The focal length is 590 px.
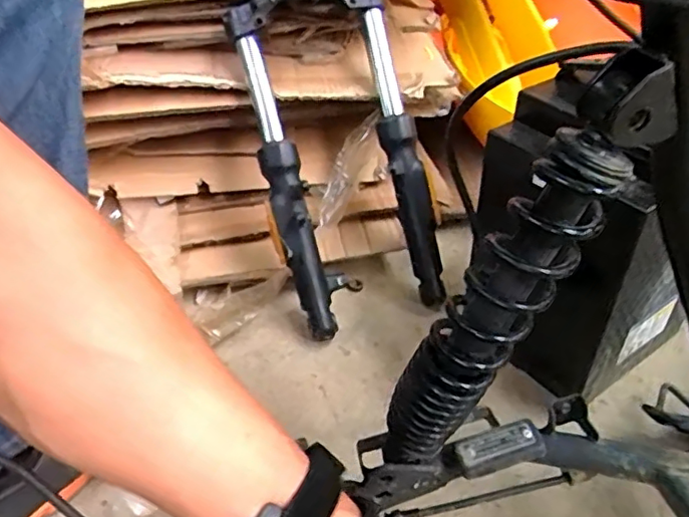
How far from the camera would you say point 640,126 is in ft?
0.86

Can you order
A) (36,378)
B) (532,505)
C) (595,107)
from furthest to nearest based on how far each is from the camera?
1. (532,505)
2. (595,107)
3. (36,378)

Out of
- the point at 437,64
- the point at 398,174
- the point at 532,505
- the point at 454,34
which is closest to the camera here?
the point at 532,505

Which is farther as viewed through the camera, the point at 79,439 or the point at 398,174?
the point at 398,174

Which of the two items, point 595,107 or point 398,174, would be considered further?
point 398,174

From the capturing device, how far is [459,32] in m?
0.82

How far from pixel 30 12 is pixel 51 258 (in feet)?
0.53

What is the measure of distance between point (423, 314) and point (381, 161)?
0.20 meters

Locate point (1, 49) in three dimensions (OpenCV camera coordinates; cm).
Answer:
(-18.0, -11.0, 31.4)

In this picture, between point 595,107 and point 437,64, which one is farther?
point 437,64

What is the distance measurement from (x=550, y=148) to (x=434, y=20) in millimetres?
579

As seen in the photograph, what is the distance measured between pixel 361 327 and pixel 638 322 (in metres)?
0.28

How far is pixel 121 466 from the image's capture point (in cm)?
25.2

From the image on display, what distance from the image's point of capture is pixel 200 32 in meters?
0.65

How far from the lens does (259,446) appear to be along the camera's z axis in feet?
0.91

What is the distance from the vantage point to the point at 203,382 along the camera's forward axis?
0.27 m

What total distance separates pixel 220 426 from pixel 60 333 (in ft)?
0.26

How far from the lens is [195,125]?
2.243 ft

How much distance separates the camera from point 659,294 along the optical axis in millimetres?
528

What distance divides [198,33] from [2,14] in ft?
1.20

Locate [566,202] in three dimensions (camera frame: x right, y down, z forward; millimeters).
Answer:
(108, -27, 285)

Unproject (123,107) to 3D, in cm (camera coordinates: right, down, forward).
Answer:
(-24.1, -16.5, 65.1)

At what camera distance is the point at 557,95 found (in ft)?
1.67
